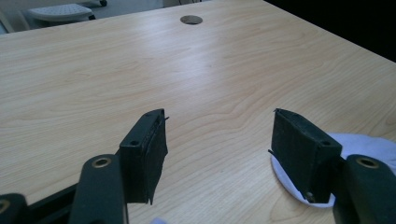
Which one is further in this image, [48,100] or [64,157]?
[48,100]

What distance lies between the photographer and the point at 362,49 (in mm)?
389

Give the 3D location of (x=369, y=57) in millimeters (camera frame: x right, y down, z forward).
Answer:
(315, -101, 370)

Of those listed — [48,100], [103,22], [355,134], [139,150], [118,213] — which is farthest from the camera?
[103,22]

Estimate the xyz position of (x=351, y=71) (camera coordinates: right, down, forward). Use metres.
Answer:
(0.255, -0.068, 0.337)

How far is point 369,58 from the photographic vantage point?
0.368 m

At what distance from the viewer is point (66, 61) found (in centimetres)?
31.4

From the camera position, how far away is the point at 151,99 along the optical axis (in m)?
0.267

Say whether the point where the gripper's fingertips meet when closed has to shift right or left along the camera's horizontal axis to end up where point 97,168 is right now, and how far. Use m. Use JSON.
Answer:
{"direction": "left", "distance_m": 0.041}

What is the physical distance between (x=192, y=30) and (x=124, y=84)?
0.196m

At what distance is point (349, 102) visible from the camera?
0.929 ft

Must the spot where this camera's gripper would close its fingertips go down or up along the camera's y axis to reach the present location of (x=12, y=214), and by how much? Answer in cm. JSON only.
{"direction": "down", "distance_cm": 1.7}

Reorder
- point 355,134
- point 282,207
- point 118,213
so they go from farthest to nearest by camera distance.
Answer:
point 355,134, point 282,207, point 118,213

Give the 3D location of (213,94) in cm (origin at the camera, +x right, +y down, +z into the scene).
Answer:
(2.1, -2.5, 28.0)

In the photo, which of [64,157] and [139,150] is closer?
[139,150]

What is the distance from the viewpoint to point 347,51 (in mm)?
380

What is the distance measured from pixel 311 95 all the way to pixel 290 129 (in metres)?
0.241

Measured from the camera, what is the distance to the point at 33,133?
22.1cm

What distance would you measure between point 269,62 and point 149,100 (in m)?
0.210

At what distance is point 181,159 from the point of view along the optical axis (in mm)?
210

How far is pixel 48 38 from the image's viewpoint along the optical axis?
355 mm

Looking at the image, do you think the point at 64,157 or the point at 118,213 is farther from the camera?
the point at 64,157

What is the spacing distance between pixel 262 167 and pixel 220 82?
13.9 centimetres

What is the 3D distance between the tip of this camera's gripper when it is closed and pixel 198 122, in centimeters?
13.1

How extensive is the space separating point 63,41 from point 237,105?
1.057 feet

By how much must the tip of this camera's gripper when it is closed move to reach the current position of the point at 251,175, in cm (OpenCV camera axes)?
(4.3, 5.6, 8.8)

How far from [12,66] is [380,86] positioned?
0.557m
